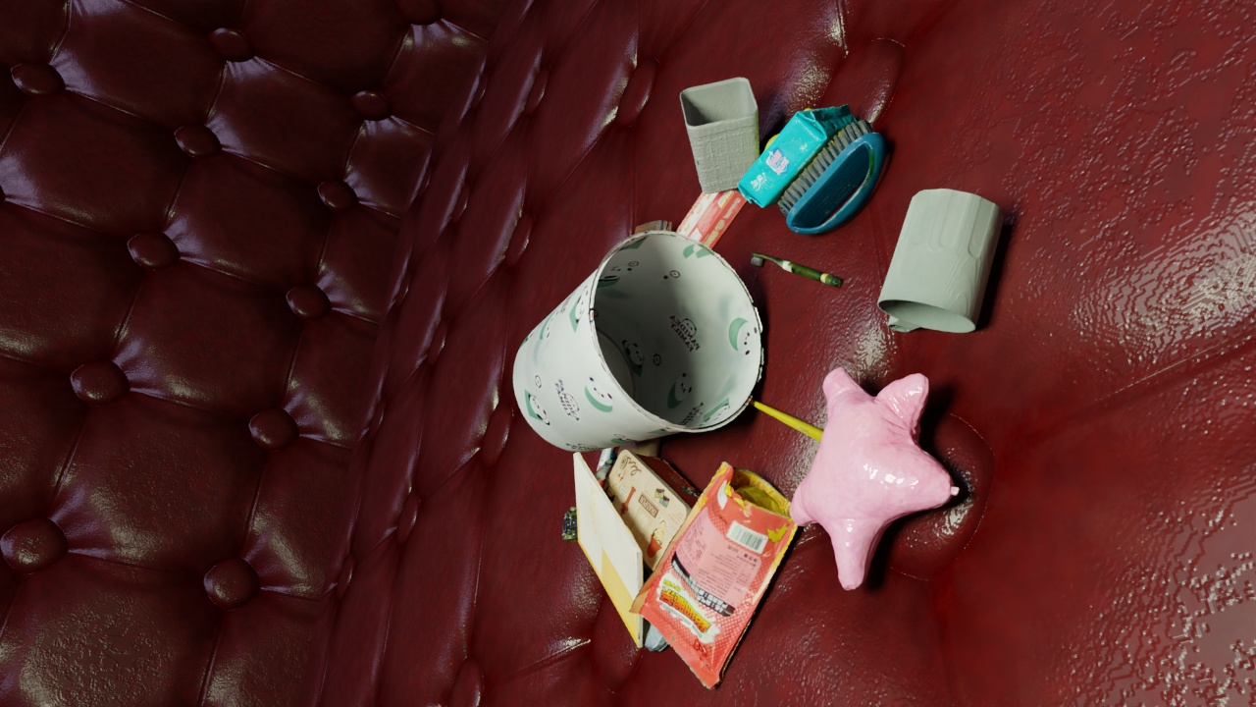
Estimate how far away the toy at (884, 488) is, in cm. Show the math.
Edge pixels: (845, 370), (845, 589)
Real size parallel to the image plane: about 19.0 cm
Size in the image = 589 - 370 = 219 px
Focal length: about 900 px
Distance from the camera = focal length * real size / size in the image = 900 * 19.0 / 219 = 78.1 cm
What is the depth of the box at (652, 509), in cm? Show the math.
Edge pixels: (694, 487), (645, 566)
Real size parallel to the image plane: about 11.0 cm
Size in the image = sqrt((694 - 645)^2 + (566 - 487)^2) = 93 px
Distance from the camera = focal length * real size / size in the image = 900 * 11.0 / 93 = 106.5 cm
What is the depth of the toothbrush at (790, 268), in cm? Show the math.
Edge pixels: (751, 257), (843, 282)
Real size parallel to the image plane: about 11.0 cm
Size in the image = sqrt((843 - 751)^2 + (282 - 257)^2) = 95 px
Distance from the camera = focal length * real size / size in the image = 900 * 11.0 / 95 = 104.2 cm
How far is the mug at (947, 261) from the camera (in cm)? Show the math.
Edge pixels: (959, 191), (923, 329)
Real size parallel to the image plane: about 12.7 cm
Size in the image = sqrt((959 - 923)^2 + (329 - 191)^2) = 143 px
Distance from the camera = focal length * real size / size in the image = 900 * 12.7 / 143 = 79.9 cm
